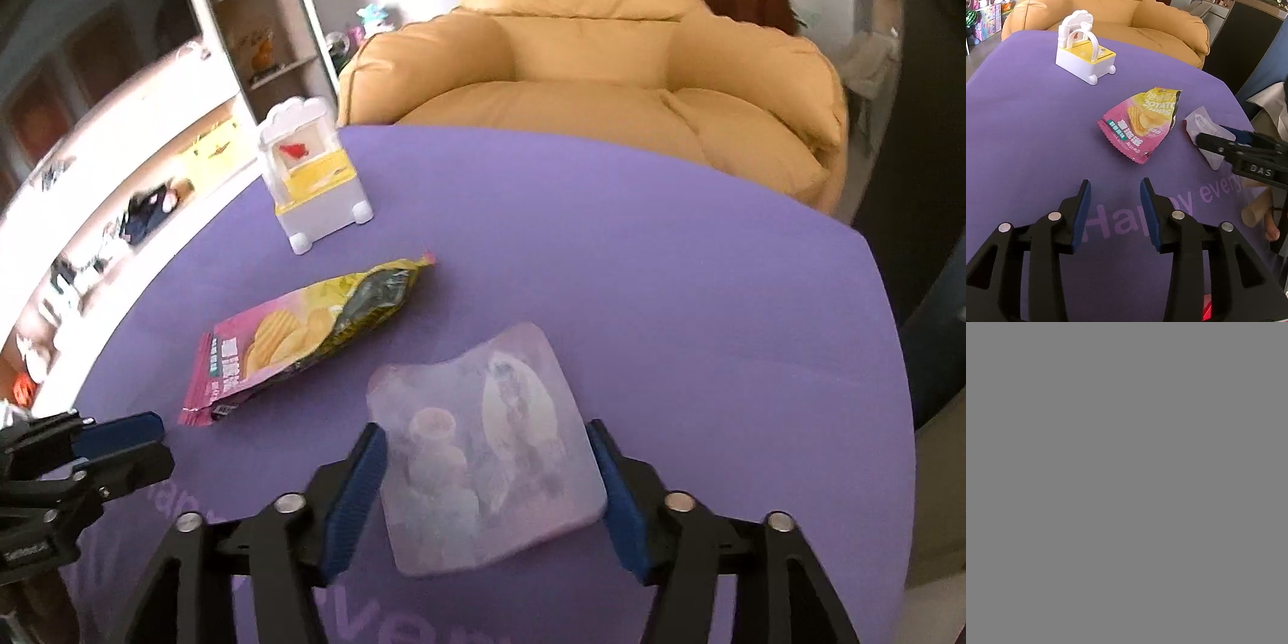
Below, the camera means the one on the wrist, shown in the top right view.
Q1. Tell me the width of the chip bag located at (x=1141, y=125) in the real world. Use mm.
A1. 56

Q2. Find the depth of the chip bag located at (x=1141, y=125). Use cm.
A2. 15.6

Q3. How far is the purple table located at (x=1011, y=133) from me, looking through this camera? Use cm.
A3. 13.3

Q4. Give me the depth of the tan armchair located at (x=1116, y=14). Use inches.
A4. 25.4

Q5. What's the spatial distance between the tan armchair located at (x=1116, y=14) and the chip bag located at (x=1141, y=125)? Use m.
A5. 0.783

